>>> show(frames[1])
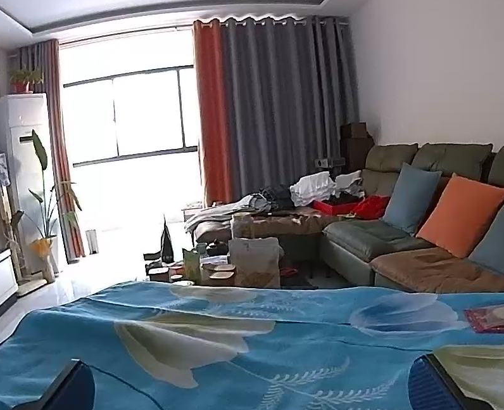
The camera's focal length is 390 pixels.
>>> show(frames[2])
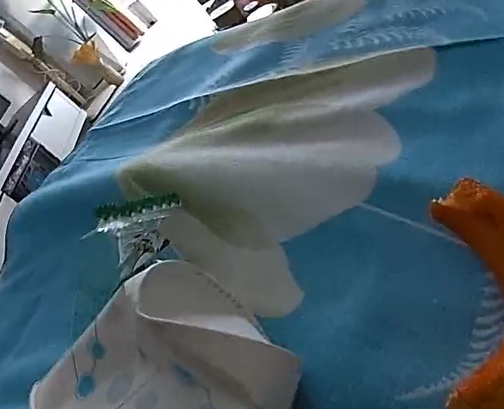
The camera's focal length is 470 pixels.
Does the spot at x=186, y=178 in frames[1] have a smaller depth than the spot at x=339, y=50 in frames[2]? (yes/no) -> No
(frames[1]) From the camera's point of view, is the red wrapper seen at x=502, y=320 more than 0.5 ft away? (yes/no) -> Yes
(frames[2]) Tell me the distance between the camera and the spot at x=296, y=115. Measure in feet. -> 0.6 ft
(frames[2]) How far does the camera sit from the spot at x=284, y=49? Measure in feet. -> 0.8 ft
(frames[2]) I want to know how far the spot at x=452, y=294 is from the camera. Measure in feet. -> 0.4 ft
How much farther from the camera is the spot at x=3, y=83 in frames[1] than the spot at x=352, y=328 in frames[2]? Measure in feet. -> 9.8 ft
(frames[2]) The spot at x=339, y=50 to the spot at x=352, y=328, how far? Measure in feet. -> 0.5 ft
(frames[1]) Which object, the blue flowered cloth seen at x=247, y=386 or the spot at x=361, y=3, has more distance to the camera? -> The spot at x=361, y=3
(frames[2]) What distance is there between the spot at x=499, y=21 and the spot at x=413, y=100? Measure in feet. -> 0.2 ft
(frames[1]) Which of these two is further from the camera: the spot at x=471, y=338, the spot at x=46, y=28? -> The spot at x=46, y=28
